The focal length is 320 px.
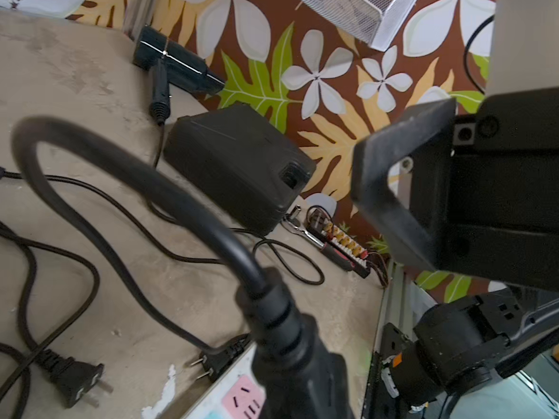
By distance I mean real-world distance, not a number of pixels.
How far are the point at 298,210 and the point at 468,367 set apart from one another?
314mm

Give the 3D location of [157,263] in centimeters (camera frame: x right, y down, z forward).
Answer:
(-12.8, 5.5, 35.3)

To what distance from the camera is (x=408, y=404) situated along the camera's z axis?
38.3 centimetres

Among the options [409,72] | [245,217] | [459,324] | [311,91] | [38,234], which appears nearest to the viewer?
[38,234]

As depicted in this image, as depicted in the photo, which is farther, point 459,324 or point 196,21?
point 196,21

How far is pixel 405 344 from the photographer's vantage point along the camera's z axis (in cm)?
47.8

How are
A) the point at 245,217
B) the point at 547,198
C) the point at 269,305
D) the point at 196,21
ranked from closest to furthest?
the point at 269,305, the point at 547,198, the point at 245,217, the point at 196,21

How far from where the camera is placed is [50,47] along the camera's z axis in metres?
0.523

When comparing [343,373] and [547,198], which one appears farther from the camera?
[547,198]

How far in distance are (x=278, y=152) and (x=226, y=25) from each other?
0.304 m

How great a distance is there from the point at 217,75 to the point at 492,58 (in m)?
0.608

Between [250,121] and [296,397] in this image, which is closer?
[296,397]

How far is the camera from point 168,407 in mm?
260

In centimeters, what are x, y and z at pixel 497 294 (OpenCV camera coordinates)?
(25.3, 9.2, 34.3)

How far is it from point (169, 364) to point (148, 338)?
28 mm

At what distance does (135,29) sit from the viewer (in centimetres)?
74.7

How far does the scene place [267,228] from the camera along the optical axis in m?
0.464

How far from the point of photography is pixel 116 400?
247 millimetres

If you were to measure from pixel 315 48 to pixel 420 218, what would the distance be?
0.576 m

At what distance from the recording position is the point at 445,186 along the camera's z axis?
12.8 centimetres

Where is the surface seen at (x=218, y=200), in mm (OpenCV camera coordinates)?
(-85, -11, 471)

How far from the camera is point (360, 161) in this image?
76 millimetres
